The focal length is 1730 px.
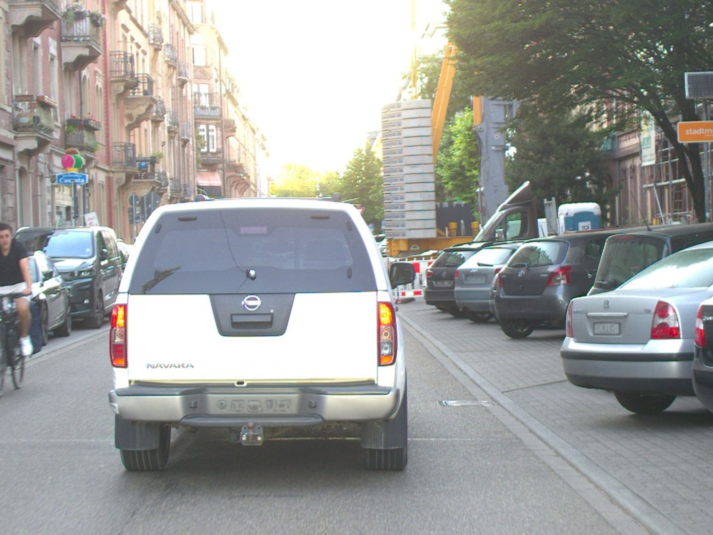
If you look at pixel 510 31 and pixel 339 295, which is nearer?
pixel 339 295

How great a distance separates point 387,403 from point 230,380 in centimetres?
93

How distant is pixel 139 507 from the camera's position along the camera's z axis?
9.80m

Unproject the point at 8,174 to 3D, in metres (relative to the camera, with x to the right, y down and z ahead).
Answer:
(-8.49, -2.24, 42.03)

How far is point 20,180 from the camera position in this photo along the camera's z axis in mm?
44017

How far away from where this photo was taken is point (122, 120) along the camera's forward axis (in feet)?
218

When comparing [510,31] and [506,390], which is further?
[510,31]

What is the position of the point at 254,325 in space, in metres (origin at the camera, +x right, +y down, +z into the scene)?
(-0.60, 0.34, 10.05)

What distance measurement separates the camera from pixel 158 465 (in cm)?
1089

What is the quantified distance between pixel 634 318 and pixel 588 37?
792 inches

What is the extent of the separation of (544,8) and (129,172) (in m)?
37.5

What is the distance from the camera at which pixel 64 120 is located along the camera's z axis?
47010mm

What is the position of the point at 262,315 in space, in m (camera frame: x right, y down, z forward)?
(-0.55, 0.28, 10.03)

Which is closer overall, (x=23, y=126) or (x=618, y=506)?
(x=618, y=506)

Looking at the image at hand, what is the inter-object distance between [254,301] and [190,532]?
5.12 ft

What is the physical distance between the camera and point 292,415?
10.0 metres

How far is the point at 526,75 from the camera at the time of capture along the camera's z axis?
3190 cm

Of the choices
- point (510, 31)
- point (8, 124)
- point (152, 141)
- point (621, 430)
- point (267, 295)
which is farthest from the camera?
point (152, 141)

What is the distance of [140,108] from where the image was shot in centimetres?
7165

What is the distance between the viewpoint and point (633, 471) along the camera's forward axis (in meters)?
11.1

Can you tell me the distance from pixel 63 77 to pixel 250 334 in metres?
43.0

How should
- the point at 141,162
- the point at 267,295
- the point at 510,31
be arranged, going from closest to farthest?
1. the point at 267,295
2. the point at 510,31
3. the point at 141,162

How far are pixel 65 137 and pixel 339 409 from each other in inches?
1547
